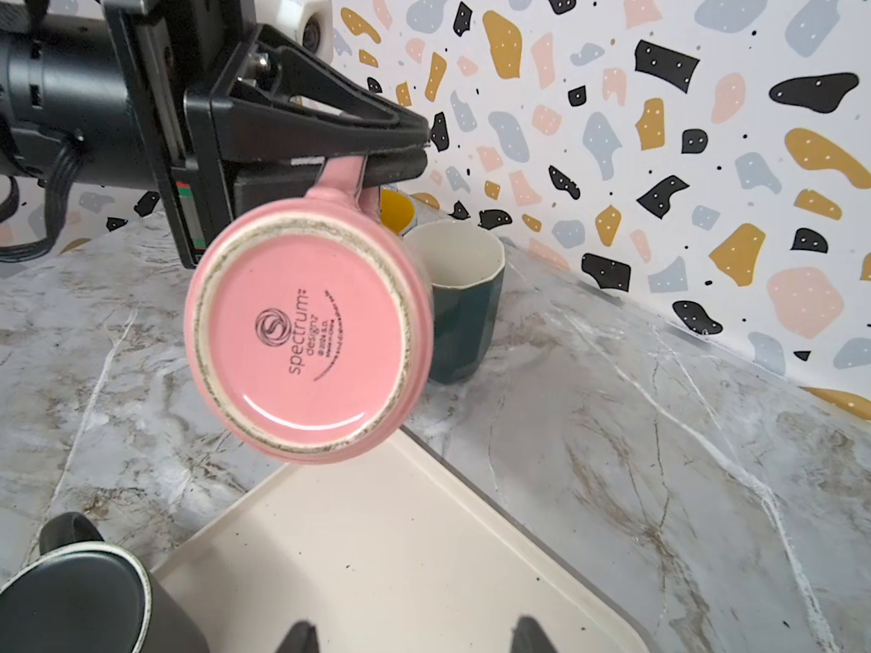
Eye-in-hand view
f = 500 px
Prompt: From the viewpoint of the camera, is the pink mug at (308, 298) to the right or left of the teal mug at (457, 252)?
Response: Left.

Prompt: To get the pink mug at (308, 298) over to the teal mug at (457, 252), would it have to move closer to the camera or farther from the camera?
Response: Farther.

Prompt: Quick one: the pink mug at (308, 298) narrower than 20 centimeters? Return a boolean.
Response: True

